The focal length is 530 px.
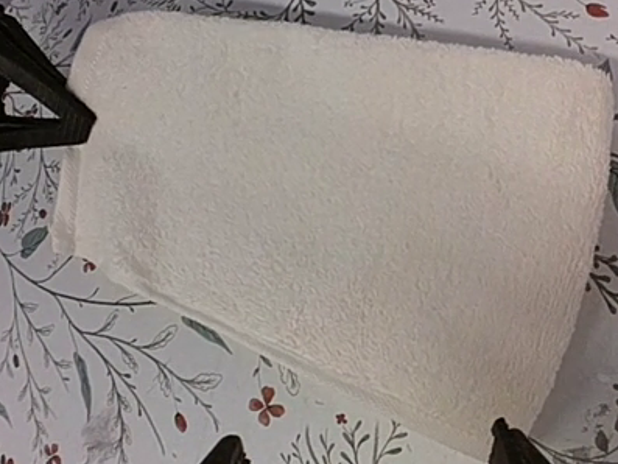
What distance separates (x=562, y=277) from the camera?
14.1cm

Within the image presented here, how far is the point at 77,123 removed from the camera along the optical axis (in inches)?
9.11

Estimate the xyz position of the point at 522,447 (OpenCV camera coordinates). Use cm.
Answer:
(3.6, 3.8, 8.1)

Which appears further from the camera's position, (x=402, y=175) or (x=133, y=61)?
(x=133, y=61)

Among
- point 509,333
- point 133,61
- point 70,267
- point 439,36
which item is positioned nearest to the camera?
point 509,333

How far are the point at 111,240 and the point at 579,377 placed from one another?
200mm

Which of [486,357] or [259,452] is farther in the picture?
[259,452]

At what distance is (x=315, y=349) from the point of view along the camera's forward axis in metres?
0.177

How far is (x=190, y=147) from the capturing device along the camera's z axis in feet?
0.704

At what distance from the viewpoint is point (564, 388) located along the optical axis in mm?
147

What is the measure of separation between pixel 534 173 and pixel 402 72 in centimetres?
5.9

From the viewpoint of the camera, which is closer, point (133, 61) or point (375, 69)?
point (375, 69)

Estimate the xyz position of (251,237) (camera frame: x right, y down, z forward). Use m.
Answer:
(-0.021, 0.002, 0.197)

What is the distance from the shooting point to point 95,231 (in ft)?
0.792

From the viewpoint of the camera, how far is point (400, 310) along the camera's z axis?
0.164m

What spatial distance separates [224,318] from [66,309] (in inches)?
4.40

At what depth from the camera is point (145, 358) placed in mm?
224

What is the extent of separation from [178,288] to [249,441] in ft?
0.222

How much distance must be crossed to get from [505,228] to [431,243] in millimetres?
24

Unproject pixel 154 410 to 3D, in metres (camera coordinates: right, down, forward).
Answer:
(-0.067, 0.077, 0.214)

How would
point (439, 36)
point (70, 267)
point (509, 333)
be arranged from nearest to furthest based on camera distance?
point (509, 333)
point (439, 36)
point (70, 267)

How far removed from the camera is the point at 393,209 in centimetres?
17.3

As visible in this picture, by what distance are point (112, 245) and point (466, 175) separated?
16.0cm
